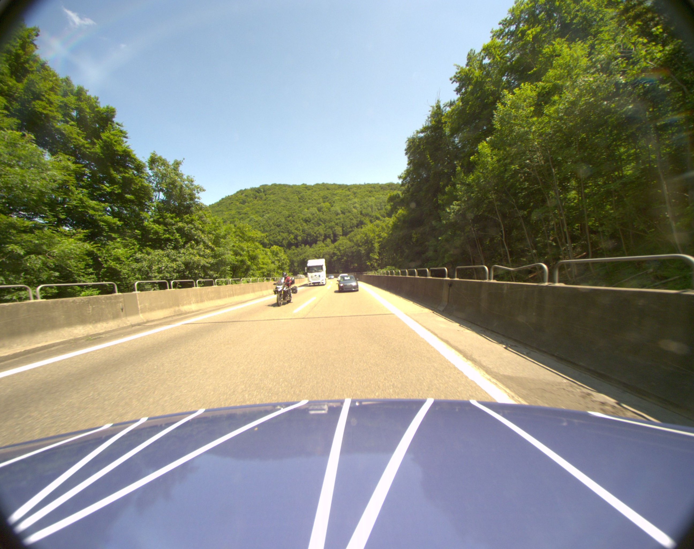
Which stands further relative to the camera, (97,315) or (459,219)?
(459,219)

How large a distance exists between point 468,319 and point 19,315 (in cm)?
1119

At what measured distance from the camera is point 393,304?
1300cm

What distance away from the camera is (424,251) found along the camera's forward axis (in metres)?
47.6

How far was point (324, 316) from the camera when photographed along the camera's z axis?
9.70 metres

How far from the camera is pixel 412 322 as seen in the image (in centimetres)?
824

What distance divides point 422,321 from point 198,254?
19.4 meters

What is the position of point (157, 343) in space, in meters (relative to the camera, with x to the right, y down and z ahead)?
(-5.24, 1.82, 6.68)

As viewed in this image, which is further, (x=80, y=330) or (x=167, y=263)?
(x=167, y=263)

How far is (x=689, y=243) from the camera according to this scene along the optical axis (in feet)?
54.7

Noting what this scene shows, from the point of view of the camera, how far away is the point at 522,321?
4.76 m

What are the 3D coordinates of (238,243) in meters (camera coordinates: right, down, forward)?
(-12.93, -3.93, 28.66)

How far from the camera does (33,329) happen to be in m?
5.95

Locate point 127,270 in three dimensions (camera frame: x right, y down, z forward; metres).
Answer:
(-15.80, -0.45, 17.44)

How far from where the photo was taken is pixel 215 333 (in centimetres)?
754

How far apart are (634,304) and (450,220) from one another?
64.9 feet

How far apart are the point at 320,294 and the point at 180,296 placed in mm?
10792

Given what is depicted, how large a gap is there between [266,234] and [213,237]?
11.2 meters

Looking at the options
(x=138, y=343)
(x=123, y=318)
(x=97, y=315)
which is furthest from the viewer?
(x=123, y=318)

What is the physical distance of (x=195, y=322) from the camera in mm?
9841

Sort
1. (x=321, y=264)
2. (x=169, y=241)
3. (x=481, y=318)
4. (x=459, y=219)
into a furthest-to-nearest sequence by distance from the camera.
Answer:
(x=321, y=264), (x=459, y=219), (x=169, y=241), (x=481, y=318)

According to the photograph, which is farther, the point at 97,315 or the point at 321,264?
the point at 321,264

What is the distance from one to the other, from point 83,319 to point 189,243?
17743mm
